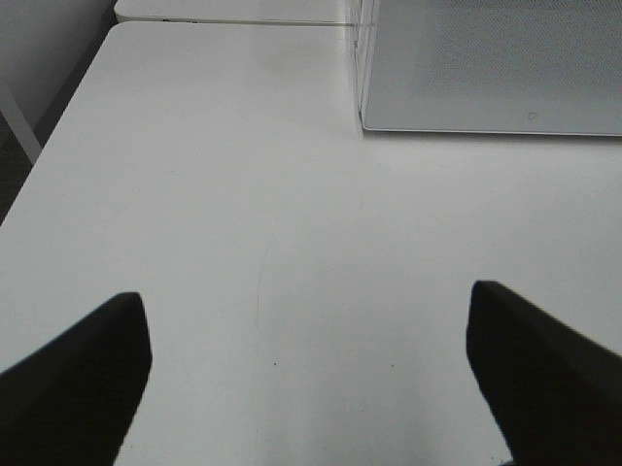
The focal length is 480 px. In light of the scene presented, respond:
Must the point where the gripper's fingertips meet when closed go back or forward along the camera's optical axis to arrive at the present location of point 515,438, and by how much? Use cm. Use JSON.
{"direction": "back", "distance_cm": 2.0}

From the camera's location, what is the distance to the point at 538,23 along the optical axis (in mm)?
443

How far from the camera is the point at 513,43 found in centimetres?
45.8

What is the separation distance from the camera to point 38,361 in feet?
0.283

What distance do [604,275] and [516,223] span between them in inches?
3.32

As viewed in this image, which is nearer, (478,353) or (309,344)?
(478,353)

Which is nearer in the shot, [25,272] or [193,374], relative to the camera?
[193,374]

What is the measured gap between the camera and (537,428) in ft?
0.299

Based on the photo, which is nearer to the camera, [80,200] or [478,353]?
[478,353]

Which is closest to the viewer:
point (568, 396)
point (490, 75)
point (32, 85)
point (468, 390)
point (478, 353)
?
point (568, 396)

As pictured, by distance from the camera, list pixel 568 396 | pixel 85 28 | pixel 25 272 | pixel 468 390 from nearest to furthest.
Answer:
1. pixel 568 396
2. pixel 468 390
3. pixel 25 272
4. pixel 85 28

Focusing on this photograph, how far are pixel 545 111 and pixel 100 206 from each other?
0.471 m

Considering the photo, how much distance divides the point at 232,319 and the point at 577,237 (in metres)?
0.329

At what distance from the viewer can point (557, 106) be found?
510 mm

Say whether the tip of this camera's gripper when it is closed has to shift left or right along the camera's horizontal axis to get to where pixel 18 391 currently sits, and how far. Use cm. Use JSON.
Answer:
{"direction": "left", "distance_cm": 4.6}

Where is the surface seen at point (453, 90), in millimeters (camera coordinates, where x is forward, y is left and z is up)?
(498, -149, 125)

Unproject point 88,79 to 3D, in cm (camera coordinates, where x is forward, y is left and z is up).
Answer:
(62.3, 28.3, 17.1)

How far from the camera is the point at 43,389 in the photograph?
77 millimetres

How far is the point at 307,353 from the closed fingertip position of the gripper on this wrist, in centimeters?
27.1

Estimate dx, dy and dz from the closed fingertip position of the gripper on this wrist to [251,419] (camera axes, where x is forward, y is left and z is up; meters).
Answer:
(0.226, 0.042, -0.118)

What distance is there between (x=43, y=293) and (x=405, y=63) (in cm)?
39.4

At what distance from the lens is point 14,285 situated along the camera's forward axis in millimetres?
420

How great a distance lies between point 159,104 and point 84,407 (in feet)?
1.785

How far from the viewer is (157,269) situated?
0.431 meters

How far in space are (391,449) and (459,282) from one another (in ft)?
0.509

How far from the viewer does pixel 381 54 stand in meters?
0.470

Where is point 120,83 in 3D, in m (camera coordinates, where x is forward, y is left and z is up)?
(0.615, 0.241, 0.163)
